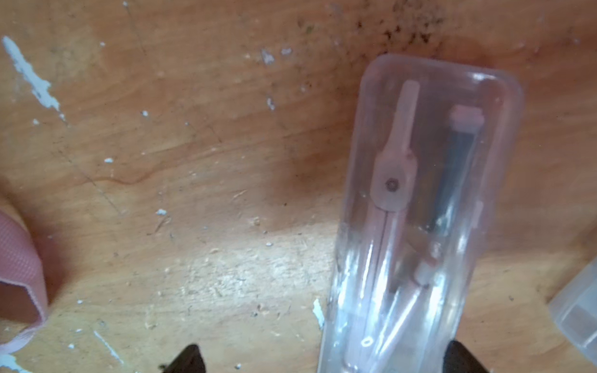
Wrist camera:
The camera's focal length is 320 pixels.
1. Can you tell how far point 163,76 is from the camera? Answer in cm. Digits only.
11.8
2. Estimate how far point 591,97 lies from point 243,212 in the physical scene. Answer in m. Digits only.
0.124
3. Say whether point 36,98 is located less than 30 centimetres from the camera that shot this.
yes
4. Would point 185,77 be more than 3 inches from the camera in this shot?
yes
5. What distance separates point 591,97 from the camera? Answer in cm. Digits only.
9.3
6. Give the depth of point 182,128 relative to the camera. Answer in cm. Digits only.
12.3
